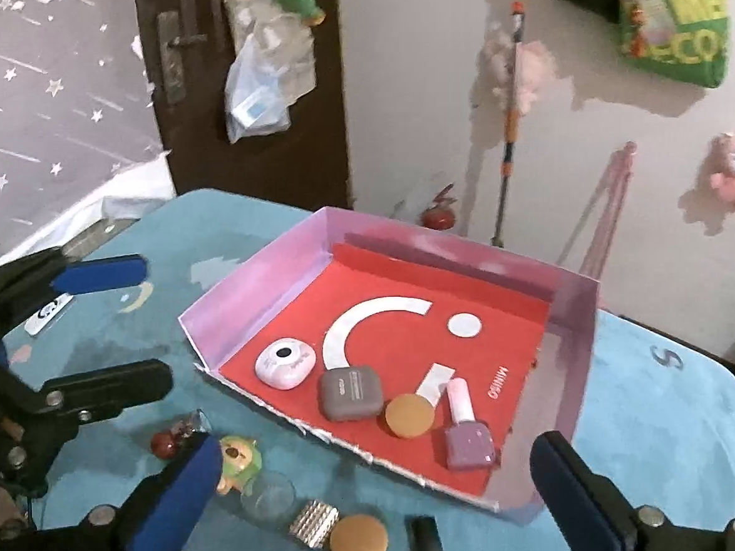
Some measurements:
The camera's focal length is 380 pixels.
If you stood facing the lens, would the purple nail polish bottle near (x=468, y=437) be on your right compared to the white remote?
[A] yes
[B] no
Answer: [B]
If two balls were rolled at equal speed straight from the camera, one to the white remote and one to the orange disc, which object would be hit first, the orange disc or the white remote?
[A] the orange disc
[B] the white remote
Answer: [A]
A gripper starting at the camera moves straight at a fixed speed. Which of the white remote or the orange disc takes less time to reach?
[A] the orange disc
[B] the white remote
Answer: [A]
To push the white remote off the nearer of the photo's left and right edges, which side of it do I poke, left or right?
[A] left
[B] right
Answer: [B]
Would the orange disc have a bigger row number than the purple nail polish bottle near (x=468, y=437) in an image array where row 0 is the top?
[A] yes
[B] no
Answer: [A]
